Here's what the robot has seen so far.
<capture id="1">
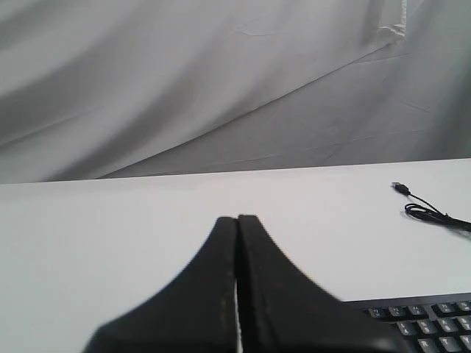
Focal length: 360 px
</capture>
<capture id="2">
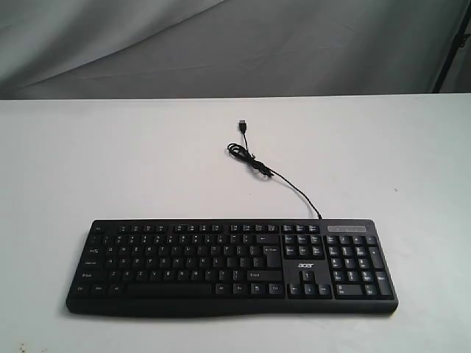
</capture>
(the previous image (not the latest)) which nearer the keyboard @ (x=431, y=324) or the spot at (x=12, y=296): The keyboard @ (x=431, y=324).
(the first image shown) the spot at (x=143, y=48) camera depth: 661 millimeters.
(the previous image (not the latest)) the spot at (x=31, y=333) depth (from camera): 291 millimeters.
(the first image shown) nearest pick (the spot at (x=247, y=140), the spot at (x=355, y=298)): The spot at (x=355, y=298).
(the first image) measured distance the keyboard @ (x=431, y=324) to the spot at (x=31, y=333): 292 millimeters.
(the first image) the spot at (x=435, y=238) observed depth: 337 millimeters.
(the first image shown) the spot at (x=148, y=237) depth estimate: 390 millimeters.
